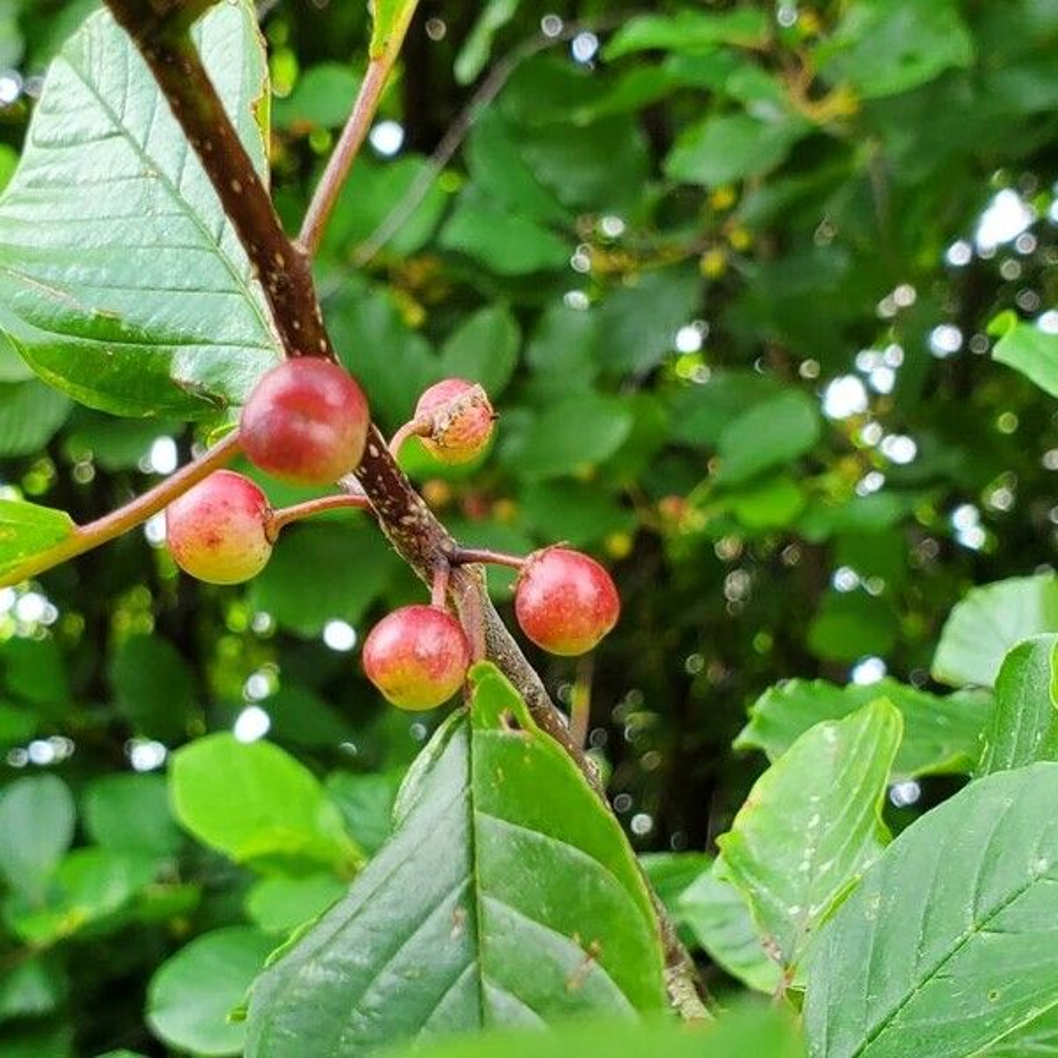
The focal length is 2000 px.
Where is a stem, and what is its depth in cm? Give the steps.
Pixel: (348, 147)
Opposite edges: (304, 253), (406, 27)
Span in pixels = sqrt((406 - 304)^2 + (253 - 27)^2) = 248 px
True span ≈ 1.6 cm
Distance = focal length * true span / span in pixels = 2000 * 1.6 / 248 = 12.9 cm
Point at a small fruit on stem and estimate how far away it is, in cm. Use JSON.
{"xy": [305, 422], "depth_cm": 11.2}
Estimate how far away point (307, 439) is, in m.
0.11
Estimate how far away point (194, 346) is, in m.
0.14
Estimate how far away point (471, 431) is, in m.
0.14
